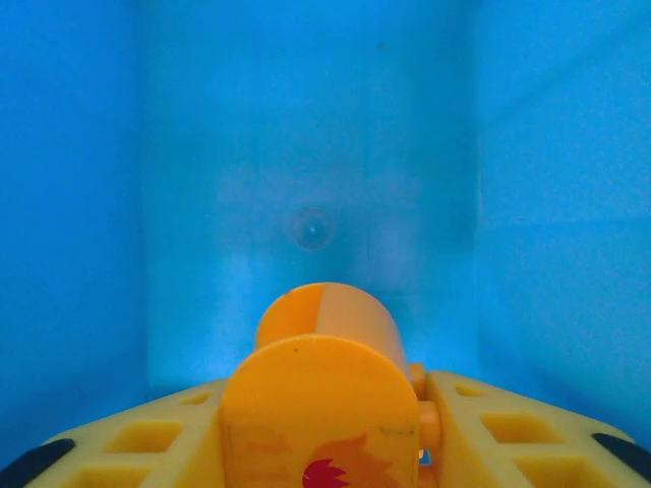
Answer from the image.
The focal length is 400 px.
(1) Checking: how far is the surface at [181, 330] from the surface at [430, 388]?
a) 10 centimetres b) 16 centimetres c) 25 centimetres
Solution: a) 10 centimetres
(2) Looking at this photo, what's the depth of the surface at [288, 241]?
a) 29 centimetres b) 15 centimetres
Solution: b) 15 centimetres
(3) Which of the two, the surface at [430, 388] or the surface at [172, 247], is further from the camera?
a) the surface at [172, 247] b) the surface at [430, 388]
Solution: a) the surface at [172, 247]
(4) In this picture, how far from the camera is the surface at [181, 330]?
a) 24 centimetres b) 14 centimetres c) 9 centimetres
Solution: b) 14 centimetres
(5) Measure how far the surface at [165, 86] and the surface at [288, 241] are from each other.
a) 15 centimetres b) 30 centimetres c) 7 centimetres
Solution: c) 7 centimetres
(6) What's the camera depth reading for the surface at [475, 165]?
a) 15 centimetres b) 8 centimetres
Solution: a) 15 centimetres
